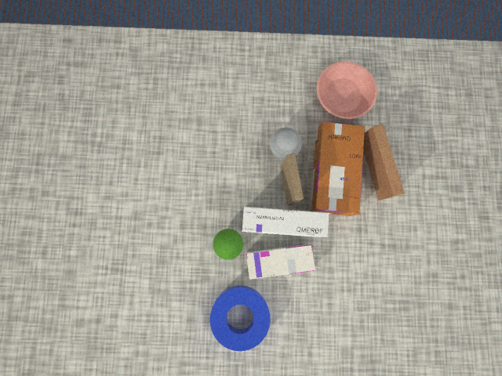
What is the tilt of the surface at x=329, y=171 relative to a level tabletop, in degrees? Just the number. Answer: 0
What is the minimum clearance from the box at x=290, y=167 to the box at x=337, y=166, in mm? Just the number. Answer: 20
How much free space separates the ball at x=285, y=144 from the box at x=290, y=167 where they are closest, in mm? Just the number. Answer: 5
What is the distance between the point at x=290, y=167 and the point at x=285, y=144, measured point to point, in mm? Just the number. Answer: 44
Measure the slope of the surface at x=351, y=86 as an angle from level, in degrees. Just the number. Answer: 1
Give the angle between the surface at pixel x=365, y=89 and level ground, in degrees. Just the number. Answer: 47
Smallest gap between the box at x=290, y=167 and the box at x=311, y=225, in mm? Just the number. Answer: 10
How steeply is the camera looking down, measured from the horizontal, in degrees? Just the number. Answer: 81
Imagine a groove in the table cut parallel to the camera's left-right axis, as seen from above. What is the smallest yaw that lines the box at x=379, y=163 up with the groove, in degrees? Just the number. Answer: 77
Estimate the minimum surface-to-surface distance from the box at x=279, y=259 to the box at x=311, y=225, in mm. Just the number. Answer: 9
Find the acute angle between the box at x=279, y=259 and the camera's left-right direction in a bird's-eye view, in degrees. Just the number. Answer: 7
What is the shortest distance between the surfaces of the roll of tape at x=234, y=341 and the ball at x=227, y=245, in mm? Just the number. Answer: 33
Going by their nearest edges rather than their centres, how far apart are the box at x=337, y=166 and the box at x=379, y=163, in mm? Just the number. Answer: 6
